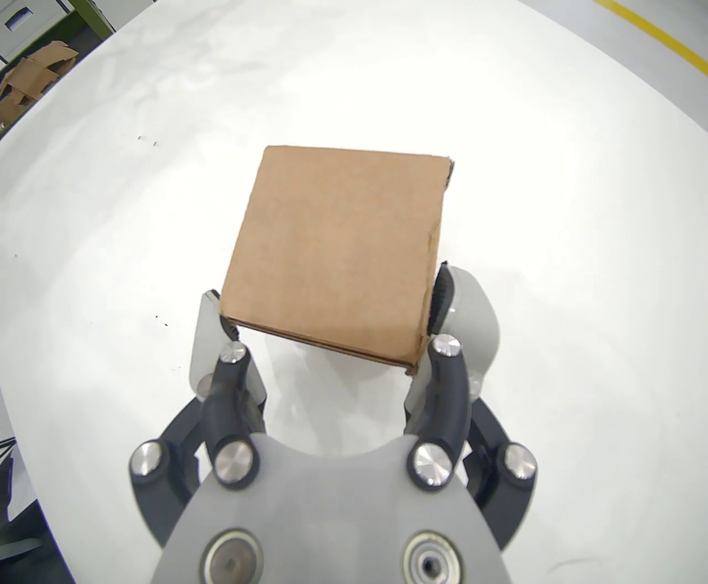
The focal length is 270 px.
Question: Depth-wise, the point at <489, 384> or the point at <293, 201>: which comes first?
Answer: the point at <293, 201>

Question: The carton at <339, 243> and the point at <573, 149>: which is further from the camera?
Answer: the point at <573, 149>

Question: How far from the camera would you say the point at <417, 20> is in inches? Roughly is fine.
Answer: ~9 in

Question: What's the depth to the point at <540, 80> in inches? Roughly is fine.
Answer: ~8 in

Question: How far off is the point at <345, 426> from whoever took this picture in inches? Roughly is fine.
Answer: ~6 in

